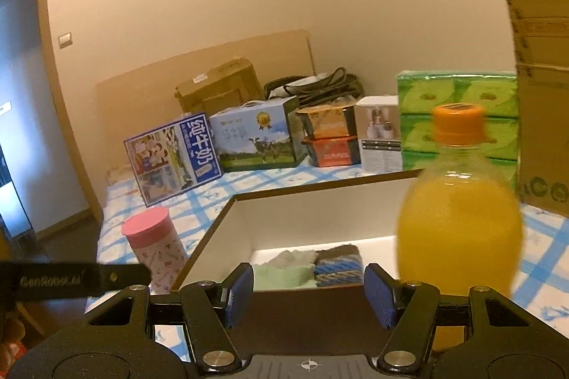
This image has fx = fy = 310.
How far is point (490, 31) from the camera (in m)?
0.864
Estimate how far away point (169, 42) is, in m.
1.453
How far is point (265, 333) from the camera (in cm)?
30.0
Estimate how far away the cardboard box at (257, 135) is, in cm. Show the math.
True size: about 21.1 cm
Edge pixels: (253, 102), (261, 168)
Size in pixels = sqrt((261 - 253)^2 + (168 - 102)^2) = 66 px
Distance = focal length * true size / size in pixels = 310 * 21.1 / 66 = 99.1 cm
